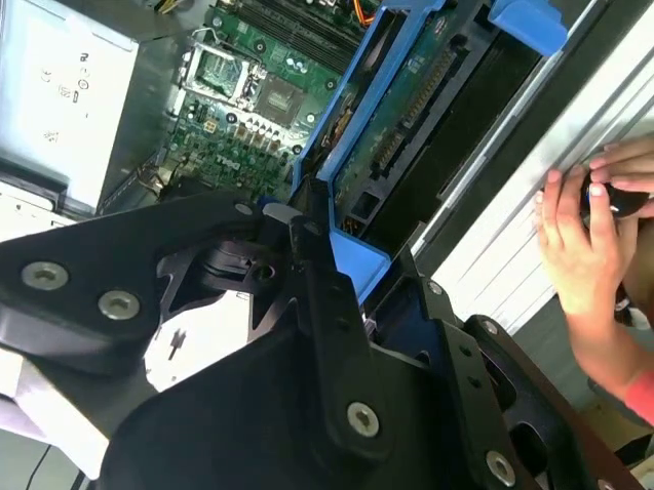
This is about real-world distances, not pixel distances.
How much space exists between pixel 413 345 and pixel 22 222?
1.047 feet

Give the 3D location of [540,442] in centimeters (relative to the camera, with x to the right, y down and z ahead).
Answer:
(4.8, 4.5, 9.1)

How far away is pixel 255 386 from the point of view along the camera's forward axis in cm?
6.9

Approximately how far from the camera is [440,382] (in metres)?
0.09

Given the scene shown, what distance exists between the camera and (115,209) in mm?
351

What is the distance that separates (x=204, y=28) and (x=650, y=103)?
467 mm

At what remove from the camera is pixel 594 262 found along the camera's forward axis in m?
0.46

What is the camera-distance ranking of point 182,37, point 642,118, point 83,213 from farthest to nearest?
1. point 642,118
2. point 182,37
3. point 83,213

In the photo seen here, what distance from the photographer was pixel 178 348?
566 mm

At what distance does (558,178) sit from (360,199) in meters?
0.42

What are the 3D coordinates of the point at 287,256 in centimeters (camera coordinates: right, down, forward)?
(-1.0, 0.3, 11.0)

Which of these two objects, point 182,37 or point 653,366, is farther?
point 653,366

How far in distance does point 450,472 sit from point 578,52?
0.27 m

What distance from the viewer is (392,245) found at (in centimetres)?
13.2

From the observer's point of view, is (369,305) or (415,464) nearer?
(415,464)

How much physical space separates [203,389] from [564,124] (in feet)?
1.63

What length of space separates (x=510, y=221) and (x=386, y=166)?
1.418ft

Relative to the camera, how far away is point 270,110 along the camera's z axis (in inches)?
16.12

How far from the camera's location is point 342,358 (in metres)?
0.07

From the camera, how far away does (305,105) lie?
0.41 metres

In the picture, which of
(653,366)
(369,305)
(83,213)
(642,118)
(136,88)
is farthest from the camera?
(653,366)

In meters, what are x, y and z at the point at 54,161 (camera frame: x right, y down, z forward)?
(-0.196, -0.060, 0.289)

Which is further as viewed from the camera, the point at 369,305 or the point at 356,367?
the point at 369,305
